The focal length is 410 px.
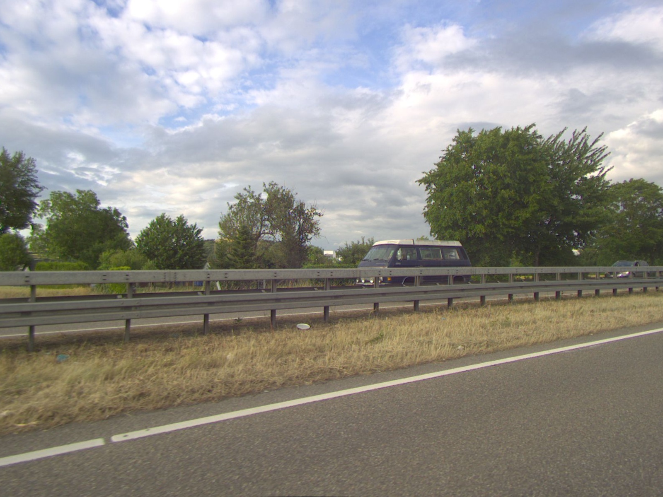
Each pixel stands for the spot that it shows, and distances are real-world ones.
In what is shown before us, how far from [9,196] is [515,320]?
53506 millimetres

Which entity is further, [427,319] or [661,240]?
[661,240]

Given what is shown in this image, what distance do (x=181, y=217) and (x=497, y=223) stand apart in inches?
1299

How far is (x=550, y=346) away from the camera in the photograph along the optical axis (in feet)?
22.3

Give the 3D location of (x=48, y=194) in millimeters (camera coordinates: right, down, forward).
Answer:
(-41412, -7656, 57663)

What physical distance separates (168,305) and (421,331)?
172 inches

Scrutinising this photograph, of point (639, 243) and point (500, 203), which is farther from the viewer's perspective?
point (639, 243)

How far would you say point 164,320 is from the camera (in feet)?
28.1

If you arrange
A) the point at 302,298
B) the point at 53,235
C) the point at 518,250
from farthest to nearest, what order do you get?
the point at 53,235
the point at 518,250
the point at 302,298

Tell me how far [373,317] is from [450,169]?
23248mm

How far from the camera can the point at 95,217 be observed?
56.9 metres

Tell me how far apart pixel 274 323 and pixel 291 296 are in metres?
0.62

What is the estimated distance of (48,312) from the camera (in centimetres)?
565

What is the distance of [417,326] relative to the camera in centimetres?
783

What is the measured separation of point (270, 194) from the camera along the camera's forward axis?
35094 mm

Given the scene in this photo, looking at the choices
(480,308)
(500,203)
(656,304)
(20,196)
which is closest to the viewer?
(480,308)

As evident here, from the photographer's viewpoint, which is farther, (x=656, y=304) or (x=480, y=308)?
(x=656, y=304)

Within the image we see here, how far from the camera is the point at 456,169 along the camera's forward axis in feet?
95.3

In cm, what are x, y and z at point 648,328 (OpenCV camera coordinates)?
(645, 158, 867)

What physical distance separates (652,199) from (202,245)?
164ft

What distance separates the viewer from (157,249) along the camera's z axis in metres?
41.4

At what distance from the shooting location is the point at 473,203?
31.4m

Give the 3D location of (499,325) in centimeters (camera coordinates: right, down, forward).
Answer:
(323, 143, 805)
